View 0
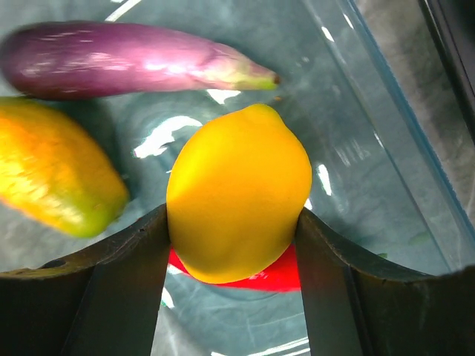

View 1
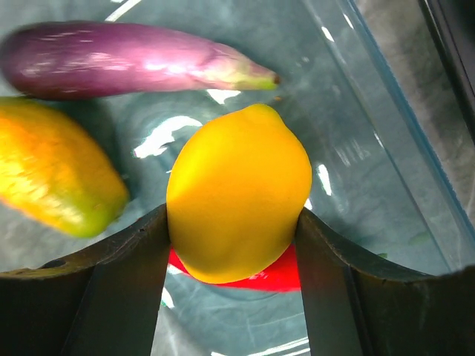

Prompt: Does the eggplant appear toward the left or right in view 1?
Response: Left

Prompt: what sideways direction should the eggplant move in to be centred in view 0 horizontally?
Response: Right

